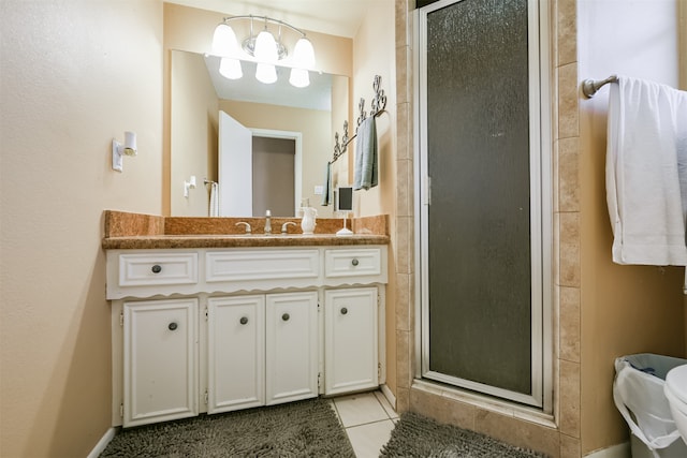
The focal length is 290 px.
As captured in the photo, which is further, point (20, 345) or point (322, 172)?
point (322, 172)

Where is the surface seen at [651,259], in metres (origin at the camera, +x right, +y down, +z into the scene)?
(1.04, 0.10, 0.97)

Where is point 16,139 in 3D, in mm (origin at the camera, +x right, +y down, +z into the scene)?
(-879, -240, 775)

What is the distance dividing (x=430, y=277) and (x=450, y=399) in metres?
0.53

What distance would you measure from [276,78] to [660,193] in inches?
82.2

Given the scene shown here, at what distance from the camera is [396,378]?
1.40 meters

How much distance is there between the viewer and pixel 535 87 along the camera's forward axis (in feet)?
3.72

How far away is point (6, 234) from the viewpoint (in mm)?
745

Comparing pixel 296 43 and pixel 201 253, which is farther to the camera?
pixel 296 43

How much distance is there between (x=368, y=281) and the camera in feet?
4.96

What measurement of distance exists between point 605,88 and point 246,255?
1596 mm

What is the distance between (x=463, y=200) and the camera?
1288 millimetres

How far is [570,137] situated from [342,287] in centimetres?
113

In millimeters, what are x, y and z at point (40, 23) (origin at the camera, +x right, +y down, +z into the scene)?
(-899, -611, 854)

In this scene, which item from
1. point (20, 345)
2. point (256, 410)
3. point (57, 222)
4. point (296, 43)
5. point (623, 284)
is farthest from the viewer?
point (296, 43)

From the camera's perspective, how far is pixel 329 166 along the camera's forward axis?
2.10m

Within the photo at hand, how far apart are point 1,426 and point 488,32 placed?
2057 mm

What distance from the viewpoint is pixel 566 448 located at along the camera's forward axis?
3.41 ft

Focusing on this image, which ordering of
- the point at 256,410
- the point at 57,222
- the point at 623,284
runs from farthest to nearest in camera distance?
the point at 256,410 → the point at 623,284 → the point at 57,222

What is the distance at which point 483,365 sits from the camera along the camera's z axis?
4.11ft

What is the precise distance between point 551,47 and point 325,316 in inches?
58.4

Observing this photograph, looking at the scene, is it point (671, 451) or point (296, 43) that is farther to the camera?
point (296, 43)

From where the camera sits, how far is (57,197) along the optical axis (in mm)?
921
